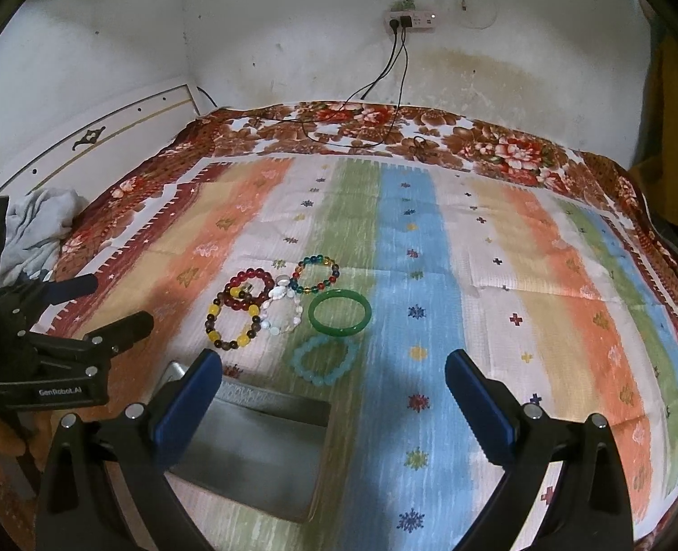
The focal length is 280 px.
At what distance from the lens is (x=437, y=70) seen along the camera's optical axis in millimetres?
769

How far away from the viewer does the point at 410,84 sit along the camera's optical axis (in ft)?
2.75

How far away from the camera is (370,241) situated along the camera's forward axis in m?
0.43

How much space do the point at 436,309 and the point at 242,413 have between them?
0.829 ft

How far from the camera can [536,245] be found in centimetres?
43.1

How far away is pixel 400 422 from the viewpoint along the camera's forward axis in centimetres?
22.7

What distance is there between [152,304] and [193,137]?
818mm

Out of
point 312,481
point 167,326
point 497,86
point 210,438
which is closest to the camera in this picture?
point 312,481

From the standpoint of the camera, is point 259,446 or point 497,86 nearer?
point 259,446

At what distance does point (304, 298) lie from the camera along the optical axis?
346 millimetres

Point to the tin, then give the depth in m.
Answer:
(264, 449), 0.207 m

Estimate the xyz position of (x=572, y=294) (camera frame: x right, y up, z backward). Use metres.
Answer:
(0.392, -0.032, -0.338)

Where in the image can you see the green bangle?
[340,317]

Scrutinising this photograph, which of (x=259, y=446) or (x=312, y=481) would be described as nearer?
(x=312, y=481)

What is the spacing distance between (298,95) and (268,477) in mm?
1207

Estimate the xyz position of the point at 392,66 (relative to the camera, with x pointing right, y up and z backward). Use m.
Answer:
(0.202, 0.783, -0.805)

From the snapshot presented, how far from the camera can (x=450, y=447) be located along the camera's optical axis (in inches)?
8.00

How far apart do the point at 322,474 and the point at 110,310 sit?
0.37m

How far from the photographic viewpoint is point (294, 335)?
30.7 centimetres

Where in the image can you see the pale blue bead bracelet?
(325,361)
